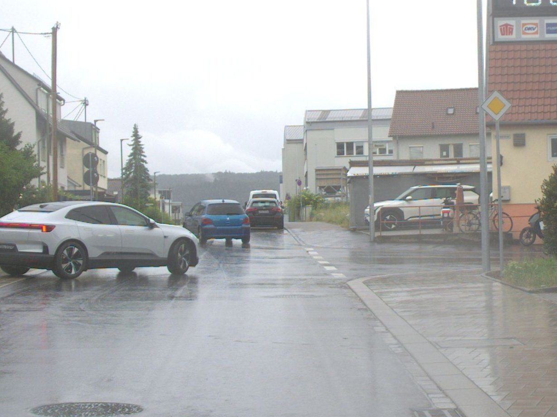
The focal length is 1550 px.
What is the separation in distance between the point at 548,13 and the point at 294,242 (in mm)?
46027

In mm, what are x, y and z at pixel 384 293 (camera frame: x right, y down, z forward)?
(1693, 1352, 24730)

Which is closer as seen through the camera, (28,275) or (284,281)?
(28,275)

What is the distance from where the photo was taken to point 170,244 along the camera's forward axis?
3251 cm

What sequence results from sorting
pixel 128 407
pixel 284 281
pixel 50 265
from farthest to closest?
pixel 284 281 > pixel 50 265 > pixel 128 407

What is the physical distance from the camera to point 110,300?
103ft

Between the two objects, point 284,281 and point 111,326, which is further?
point 284,281

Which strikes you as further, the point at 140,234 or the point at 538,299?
the point at 140,234

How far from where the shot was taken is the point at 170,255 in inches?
1282

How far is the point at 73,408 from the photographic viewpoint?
11412mm

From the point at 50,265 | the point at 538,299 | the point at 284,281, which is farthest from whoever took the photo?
the point at 284,281

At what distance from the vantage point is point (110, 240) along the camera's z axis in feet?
103

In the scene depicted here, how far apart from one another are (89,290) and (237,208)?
70.3 ft

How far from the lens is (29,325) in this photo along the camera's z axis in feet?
99.4

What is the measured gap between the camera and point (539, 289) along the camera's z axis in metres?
23.5

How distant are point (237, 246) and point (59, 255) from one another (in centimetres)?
2193

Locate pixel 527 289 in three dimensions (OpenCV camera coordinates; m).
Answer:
(3.84, 1.23, 23.90)

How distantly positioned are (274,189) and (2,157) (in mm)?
30309

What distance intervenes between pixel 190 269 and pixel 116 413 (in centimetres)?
2168

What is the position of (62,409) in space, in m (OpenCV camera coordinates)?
(-1.57, 1.45, 11.32)

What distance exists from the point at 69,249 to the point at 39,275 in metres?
0.81

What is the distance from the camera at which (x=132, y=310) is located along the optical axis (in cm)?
3175

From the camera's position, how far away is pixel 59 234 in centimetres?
3056
